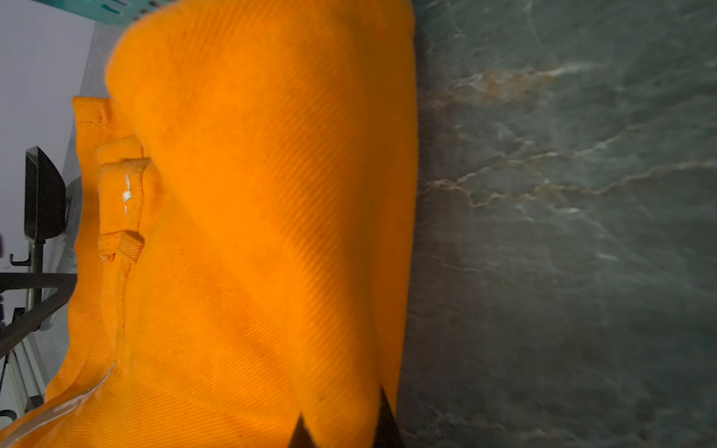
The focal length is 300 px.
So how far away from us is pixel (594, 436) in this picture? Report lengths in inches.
3.0 inches
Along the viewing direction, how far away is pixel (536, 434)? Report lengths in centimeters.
8.0 centimeters
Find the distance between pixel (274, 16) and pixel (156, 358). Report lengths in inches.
5.0 inches
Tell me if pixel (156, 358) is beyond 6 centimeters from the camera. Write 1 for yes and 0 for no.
1
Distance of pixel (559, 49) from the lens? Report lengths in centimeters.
9.3 centimeters
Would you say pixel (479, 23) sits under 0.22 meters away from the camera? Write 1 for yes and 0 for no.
1
